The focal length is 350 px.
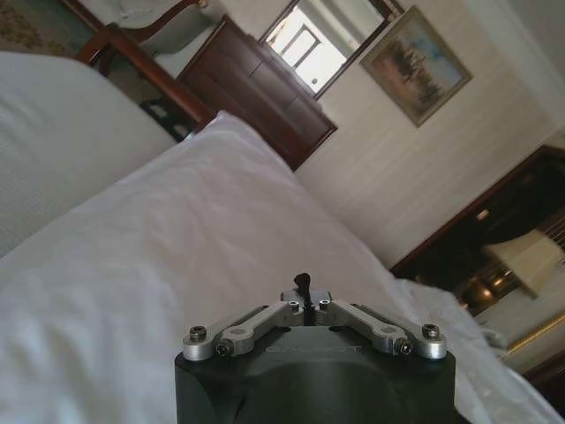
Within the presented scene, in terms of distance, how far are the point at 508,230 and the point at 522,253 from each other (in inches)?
46.58

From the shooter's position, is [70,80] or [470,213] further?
[470,213]

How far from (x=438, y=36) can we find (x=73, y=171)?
3.114 m

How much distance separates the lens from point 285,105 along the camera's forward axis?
2.663 metres

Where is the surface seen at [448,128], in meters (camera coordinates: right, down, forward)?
(1.488, -0.817, 3.161)

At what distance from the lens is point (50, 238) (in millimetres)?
426

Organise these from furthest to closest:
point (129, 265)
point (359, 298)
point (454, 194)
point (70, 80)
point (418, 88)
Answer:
point (454, 194)
point (418, 88)
point (70, 80)
point (359, 298)
point (129, 265)

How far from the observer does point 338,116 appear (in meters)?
3.132

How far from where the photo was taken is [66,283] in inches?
11.99

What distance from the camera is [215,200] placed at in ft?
2.192

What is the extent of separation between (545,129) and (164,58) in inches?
134.30

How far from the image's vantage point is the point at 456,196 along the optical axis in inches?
133.33

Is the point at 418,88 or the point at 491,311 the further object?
the point at 418,88

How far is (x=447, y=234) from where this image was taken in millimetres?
3398

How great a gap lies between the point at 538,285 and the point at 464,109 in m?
1.685

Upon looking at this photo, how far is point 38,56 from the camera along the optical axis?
91.7cm

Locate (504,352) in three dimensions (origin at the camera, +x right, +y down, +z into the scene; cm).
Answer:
(128.3, 78.3, 203.1)

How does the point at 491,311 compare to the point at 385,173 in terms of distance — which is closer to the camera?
the point at 491,311

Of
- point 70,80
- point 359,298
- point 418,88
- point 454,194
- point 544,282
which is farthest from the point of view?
point 454,194

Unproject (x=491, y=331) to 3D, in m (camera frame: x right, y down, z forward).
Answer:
(1.234, 0.680, 2.080)

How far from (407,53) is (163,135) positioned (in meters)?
2.528

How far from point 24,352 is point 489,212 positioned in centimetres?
371.8

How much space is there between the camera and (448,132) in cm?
317.0
